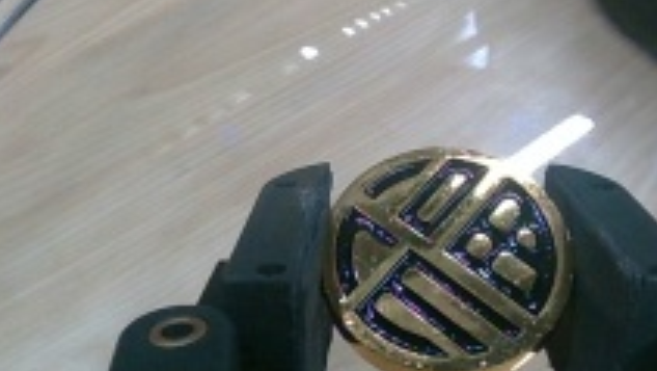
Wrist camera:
Seen from the camera, point x=571, y=138 lies at a depth of 8.9 inches.
Relative to point x=515, y=341, point x=449, y=29 is further back by 6.9 inches.
As far as I can tell, point x=10, y=60 is 10.5 inches from the camera.
From the viewpoint of this photo, point x=188, y=29 is 10.6 inches away.
As far as I can tell, point x=185, y=210 is 8.9 inches from the camera.
The Euclidean distance from point x=449, y=29 to point x=527, y=163 measures 2.6 inches.
Measured from the camera, point x=527, y=163 is 8.8 inches away.
